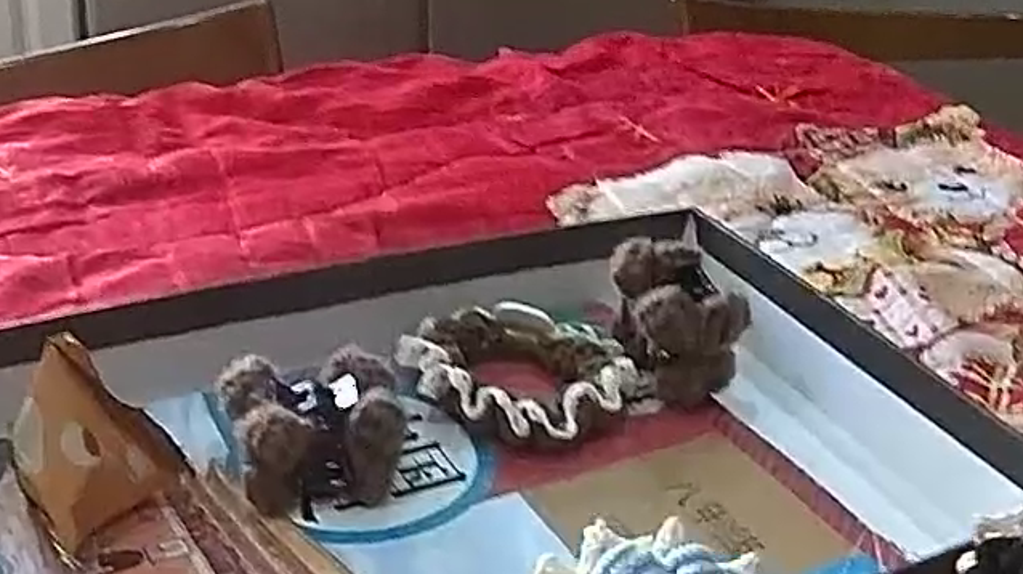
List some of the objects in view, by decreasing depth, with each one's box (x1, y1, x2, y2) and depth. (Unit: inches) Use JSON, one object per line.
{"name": "brown and white scrunchie", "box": [396, 301, 646, 449], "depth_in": 15.2}
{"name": "dark brown scrunchie", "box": [611, 237, 750, 409], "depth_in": 15.1}

